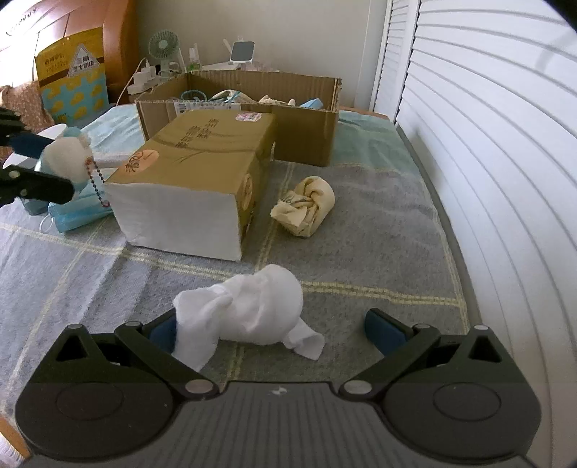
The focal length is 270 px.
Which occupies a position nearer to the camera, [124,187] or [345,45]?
[124,187]

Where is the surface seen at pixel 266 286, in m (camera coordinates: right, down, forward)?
(-0.006, 0.019, 0.128)

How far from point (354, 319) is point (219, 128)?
0.553 feet

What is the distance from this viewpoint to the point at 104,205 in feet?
0.659

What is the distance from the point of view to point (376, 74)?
0.727 m

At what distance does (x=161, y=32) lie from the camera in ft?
1.838

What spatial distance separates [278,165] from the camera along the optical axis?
0.265 m

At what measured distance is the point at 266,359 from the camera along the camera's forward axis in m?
0.136

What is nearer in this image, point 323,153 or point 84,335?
point 84,335

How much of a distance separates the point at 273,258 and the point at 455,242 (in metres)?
0.176

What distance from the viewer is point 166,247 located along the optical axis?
18.0 cm

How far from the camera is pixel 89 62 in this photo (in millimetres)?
550

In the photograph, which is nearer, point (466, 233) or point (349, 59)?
point (466, 233)

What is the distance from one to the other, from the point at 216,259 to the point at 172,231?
36 millimetres

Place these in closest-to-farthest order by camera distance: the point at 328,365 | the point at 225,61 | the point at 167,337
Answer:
the point at 167,337 → the point at 328,365 → the point at 225,61

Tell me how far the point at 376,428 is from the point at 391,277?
0.479ft

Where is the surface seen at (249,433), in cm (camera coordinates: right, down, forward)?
(-0.6, 3.4, 4.1)

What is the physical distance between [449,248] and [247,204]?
173 mm

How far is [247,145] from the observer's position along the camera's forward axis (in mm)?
175

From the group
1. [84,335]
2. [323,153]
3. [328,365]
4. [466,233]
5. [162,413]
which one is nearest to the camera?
[162,413]

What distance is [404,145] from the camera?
330mm

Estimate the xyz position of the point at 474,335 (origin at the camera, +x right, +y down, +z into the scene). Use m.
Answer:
(0.067, 0.030, 0.071)

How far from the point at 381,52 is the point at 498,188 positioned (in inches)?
31.21
